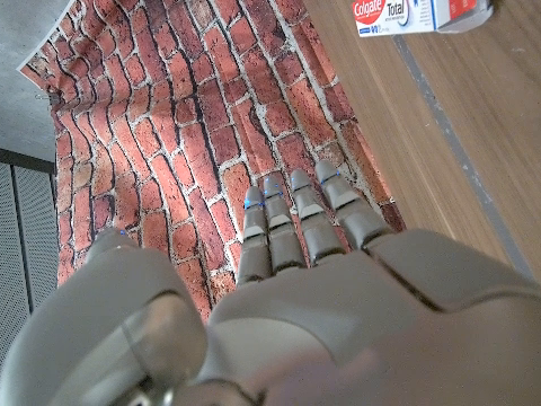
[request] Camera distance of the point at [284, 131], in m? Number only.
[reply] 0.571
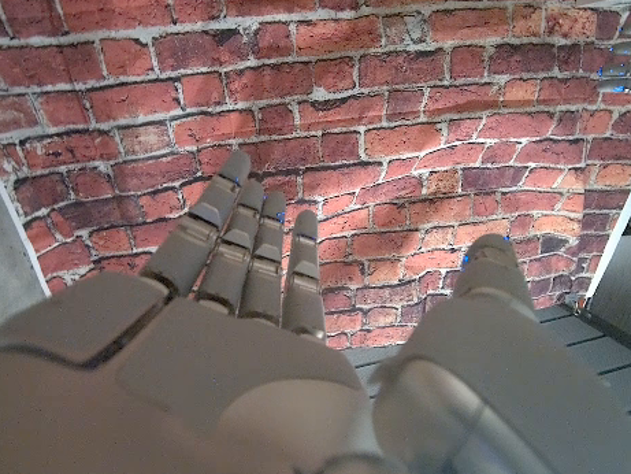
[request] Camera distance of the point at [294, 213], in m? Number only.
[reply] 0.724
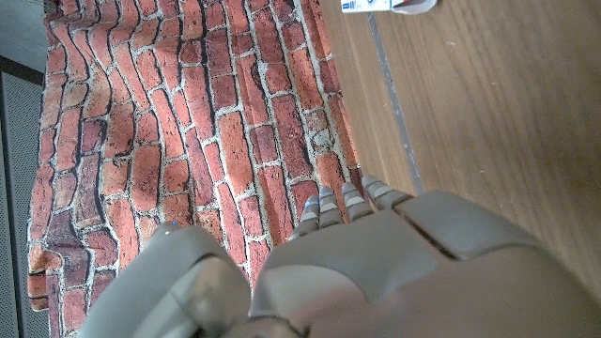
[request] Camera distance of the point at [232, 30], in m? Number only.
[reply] 0.610
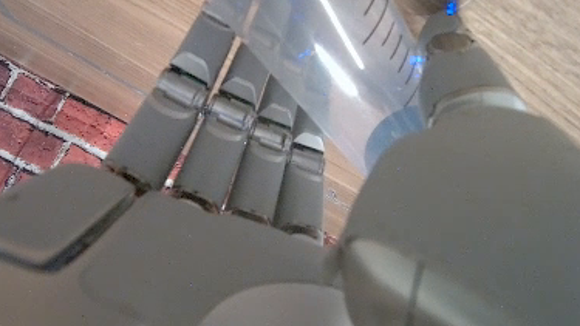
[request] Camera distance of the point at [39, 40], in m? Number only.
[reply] 0.399
